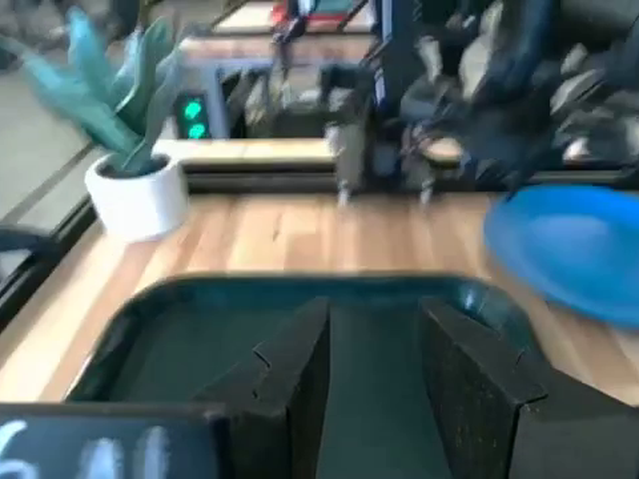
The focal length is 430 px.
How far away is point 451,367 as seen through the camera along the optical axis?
3.18 inches

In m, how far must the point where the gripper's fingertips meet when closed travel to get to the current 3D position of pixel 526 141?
0.262

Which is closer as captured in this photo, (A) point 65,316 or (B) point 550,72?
(B) point 550,72

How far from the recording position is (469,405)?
7.4 cm

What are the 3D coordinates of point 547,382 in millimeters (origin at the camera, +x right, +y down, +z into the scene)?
(34, 21, 62)

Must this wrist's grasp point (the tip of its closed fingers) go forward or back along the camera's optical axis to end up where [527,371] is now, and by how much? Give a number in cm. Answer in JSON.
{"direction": "back", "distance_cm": 4.3}

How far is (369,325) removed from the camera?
1.264 ft

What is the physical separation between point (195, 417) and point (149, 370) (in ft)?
1.165

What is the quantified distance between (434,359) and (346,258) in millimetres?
380

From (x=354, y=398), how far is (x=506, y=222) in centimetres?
29.6

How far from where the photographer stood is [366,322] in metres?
0.389

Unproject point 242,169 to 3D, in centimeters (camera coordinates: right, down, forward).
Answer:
(-10.9, -10.0, 62.4)

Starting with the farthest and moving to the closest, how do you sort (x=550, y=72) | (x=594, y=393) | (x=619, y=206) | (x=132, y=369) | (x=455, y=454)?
(x=619, y=206), (x=132, y=369), (x=550, y=72), (x=455, y=454), (x=594, y=393)

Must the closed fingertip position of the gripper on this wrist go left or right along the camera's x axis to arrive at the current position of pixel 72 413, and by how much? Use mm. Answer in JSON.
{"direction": "left", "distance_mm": 35}

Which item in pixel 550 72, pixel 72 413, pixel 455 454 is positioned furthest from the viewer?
pixel 550 72

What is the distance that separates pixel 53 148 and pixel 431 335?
3592 mm

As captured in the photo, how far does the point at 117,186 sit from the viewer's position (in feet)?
1.577

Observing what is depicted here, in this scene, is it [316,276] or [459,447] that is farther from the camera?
[316,276]

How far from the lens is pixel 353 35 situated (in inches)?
62.59

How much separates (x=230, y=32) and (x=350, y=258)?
4.690 feet

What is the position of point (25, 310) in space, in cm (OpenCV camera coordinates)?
(-27.8, 6.8, 41.8)

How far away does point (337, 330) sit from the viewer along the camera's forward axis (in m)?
0.382

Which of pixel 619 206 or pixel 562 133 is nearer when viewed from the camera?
pixel 562 133

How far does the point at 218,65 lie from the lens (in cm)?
156.7

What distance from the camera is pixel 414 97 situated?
0.381 meters

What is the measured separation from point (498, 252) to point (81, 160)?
3.064 meters

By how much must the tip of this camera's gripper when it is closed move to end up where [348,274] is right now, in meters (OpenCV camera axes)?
(0.012, 0.014, 0.304)
